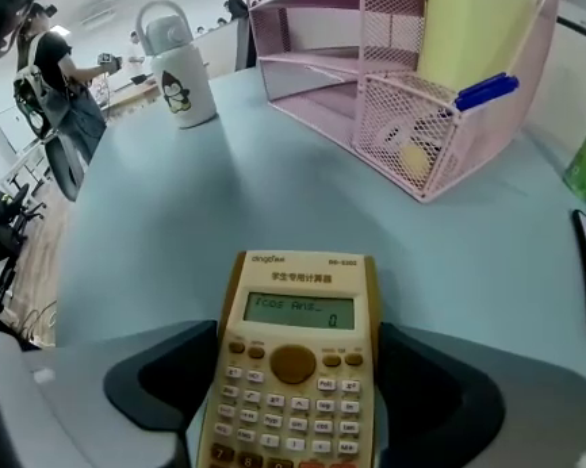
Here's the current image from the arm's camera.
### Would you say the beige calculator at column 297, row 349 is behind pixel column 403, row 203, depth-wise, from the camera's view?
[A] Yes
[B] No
B

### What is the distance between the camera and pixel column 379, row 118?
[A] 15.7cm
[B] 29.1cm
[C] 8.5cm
A

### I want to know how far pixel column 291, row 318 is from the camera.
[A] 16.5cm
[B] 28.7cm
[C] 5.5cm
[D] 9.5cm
D

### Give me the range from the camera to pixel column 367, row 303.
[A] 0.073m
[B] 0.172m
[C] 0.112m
C

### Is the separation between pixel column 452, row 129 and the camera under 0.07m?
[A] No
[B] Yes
A

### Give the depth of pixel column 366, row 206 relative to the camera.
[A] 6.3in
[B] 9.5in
A

